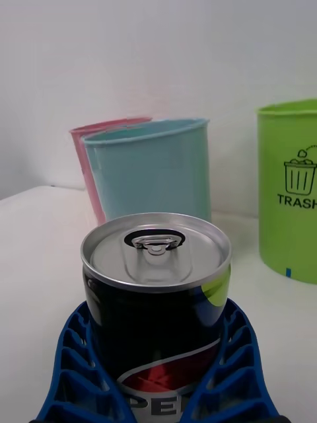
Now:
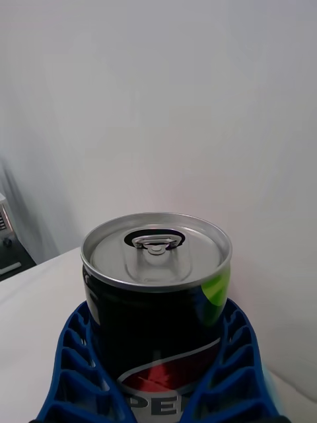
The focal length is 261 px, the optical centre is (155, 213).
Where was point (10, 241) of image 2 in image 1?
out of view
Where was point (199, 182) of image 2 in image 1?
[147, 71]
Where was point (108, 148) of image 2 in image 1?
[68, 68]
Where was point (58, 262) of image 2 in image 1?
[19, 196]
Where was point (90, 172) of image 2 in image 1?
[48, 99]
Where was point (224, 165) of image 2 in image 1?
[164, 49]
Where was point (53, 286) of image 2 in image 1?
[19, 208]
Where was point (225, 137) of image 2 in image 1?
[163, 26]
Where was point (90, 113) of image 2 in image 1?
[48, 37]
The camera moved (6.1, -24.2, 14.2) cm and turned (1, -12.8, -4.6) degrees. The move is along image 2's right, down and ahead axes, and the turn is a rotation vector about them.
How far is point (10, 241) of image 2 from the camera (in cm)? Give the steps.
In image 1: out of view, so can't triangulate
Depth by eye ≈ 322.7 cm
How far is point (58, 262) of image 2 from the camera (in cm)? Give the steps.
In image 1: (19, 196)
Lens distortion: small
Corrected for the turn = (19, 196) rotated by (-1, 12.8, 4.6) degrees = (88, 194)
Shift in y = 194 - 262 = -68 px
Pixels from centre = 194 - 213 = -19 px
Depth = (focal length × move down - pixels from centre × move ahead) / shift = (261 × (-24.2) - (-19) × 14.2) / (-68) = (-6316.2 - (-269.8)) / (-68) = -6046.4 / (-68) = 88.9 cm
